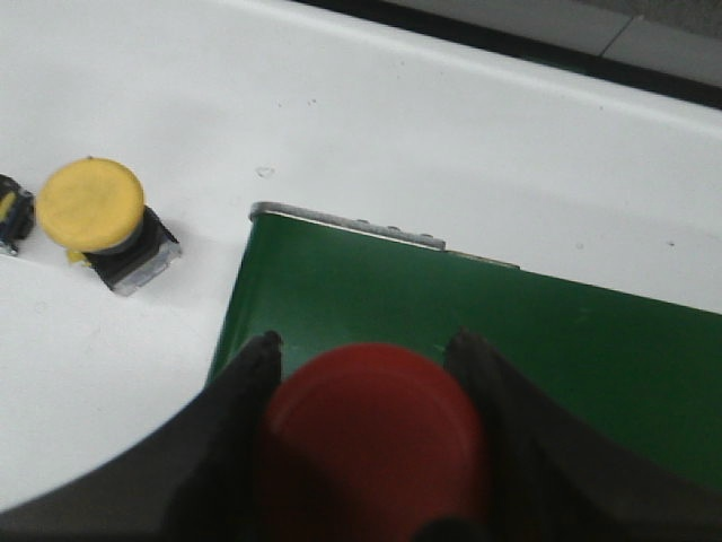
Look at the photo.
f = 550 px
### Compute the depth of the white table at (451, 136) in camera coordinates.
About 0.32 m from the camera.

### Any idea how far the red button at (372, 446) is from the white table at (451, 136)?
Just about 0.26 m.

### The spot at pixel (140, 515) and the spot at pixel (226, 393): distance?
roughly 0.03 m

### Judging by depth only, is the spot at pixel (226, 393) nearer to the viewer than the spot at pixel (668, 233)? Reply YES or NO.
YES

### Can you estimate how far the spot at pixel (175, 523) is from the spot at pixel (331, 95)?
About 0.29 m apart.

### Find the depth of the red button at (372, 446).
Roughly 0.09 m.

### Range to the spot at pixel (458, 121)?
That's 0.33 m.

